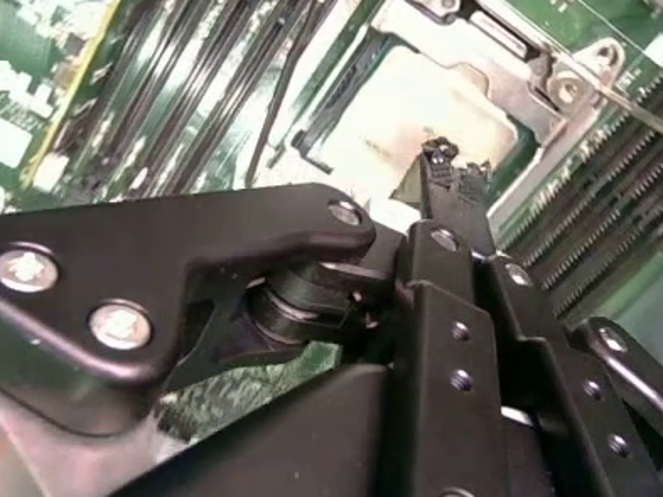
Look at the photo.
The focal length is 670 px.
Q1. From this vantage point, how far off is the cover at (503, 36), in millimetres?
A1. It's roughly 163 mm from the lens.

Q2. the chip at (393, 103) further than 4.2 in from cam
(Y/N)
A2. Y

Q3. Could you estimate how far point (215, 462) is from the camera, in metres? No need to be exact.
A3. It's roughly 0.07 m from the lens.

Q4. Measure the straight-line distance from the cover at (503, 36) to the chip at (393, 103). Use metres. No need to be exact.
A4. Somewhere around 0.03 m.

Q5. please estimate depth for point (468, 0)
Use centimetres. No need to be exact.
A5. Depth: 16 cm.

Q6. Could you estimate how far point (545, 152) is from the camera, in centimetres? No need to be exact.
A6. Its depth is about 18 cm.

